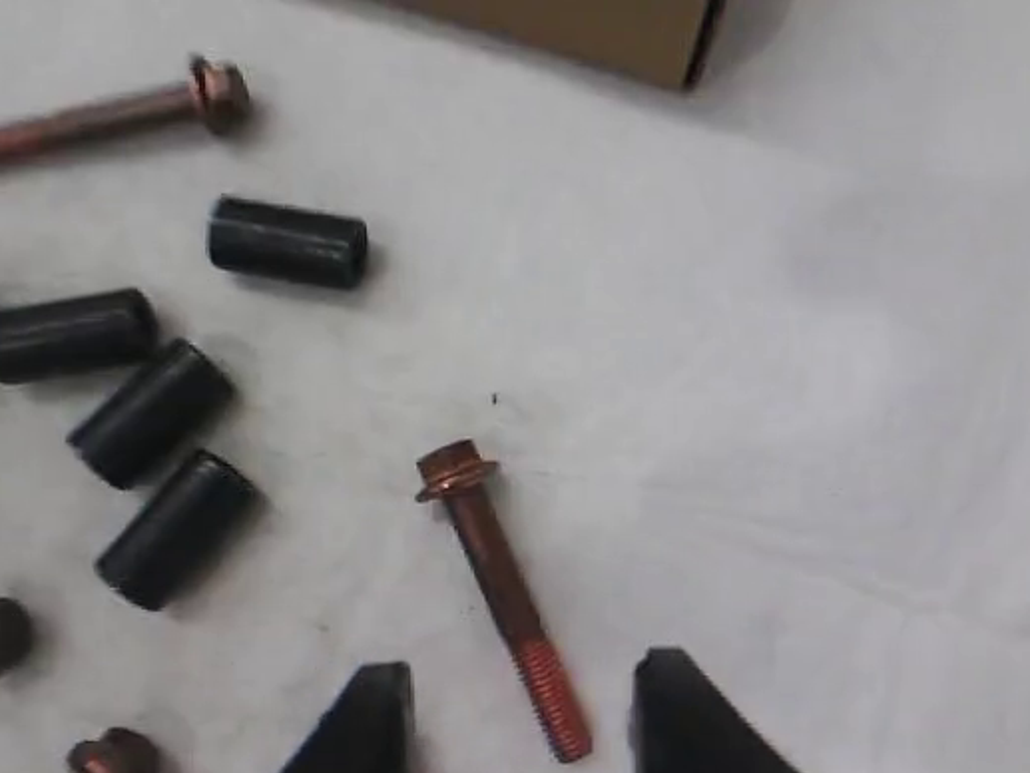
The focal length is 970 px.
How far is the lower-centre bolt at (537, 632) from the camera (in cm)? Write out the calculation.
Real size ≈ 6.4 cm
Edge pixels: (439, 448), (591, 733)
Size in pixels = √((591 - 439)² + (733 - 448)²) = 323 px
Depth = focal length × real size / size in pixels = 970 × 6.4 / 323 = 19.2 cm
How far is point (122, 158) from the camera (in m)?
0.211
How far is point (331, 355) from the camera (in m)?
0.206
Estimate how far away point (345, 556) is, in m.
0.201
